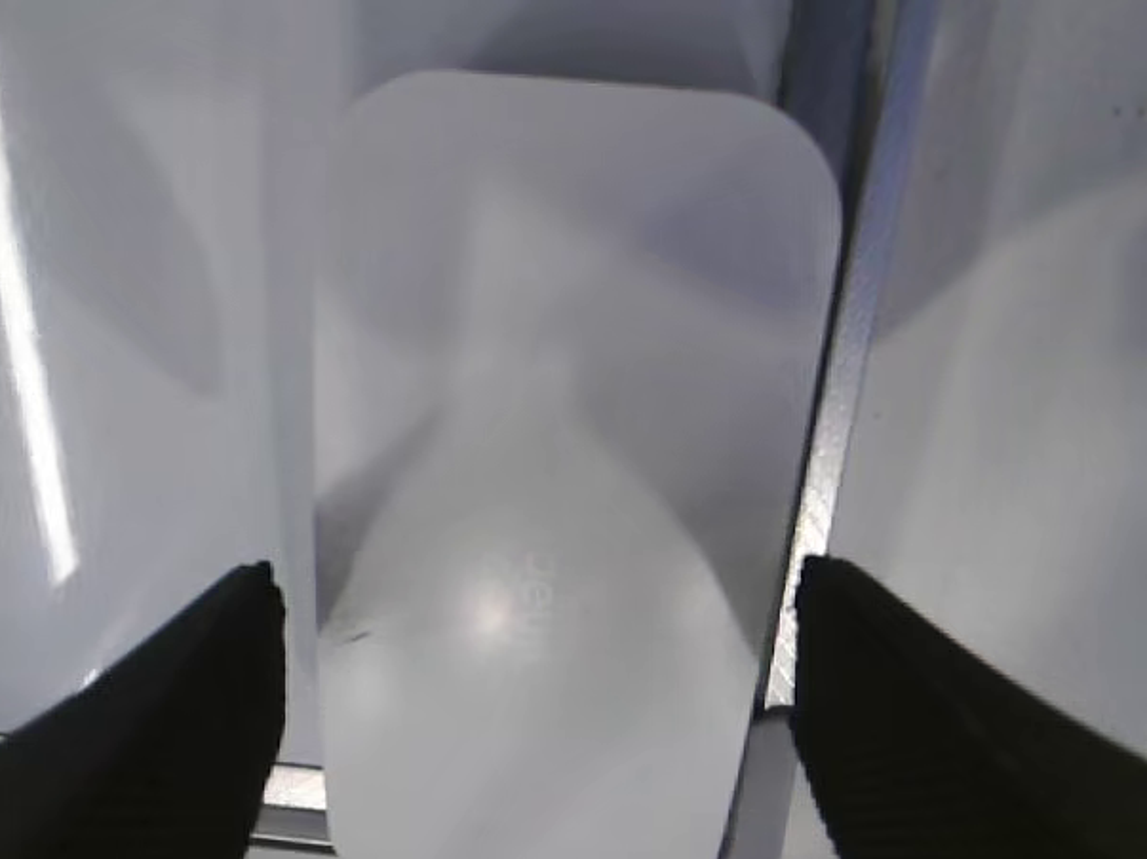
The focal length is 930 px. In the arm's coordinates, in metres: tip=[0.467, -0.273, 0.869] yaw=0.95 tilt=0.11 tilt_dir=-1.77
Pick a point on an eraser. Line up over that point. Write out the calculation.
Eraser: pixel (567, 477)
Where the gripper would land: (537, 586)
Gap right in the image ≈ 0.003 m
Gap up in the image ≈ 0.016 m
Image right, in the arm's axes = (cos(yaw), sin(yaw)) = (cos(0.95), sin(0.95)) = (0.582, 0.813)
Image up, in the arm's axes = (-sin(yaw), cos(yaw)) = (-0.813, 0.582)
Move = gap right × image right + gap up × image up = 0.003 × (0.582, 0.813) + 0.016 × (-0.813, 0.582) = (-0.011, 0.012) m
Goal = tip + move = (0.467, -0.273) + (-0.011, 0.012) = (0.456, -0.261) m
Length of the move = √((-0.011)² + 0.012²) = 0.016 m
Lined up before moving (within 0.02 m)? 0.016 < 0.02, so yes
